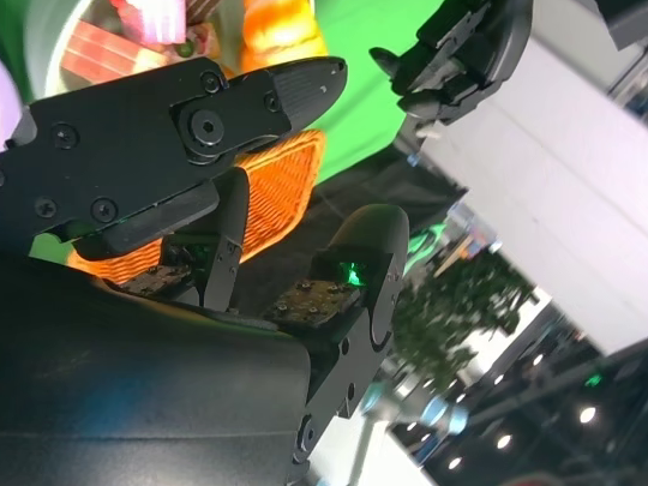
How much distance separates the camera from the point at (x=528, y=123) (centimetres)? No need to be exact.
About 245 centimetres
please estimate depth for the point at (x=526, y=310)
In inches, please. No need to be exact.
About 210 inches
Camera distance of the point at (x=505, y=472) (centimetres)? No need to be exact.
About 525 centimetres
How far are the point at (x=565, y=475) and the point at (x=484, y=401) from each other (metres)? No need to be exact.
About 1.08 metres
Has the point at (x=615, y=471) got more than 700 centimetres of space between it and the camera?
No
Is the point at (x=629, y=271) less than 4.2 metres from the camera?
Yes
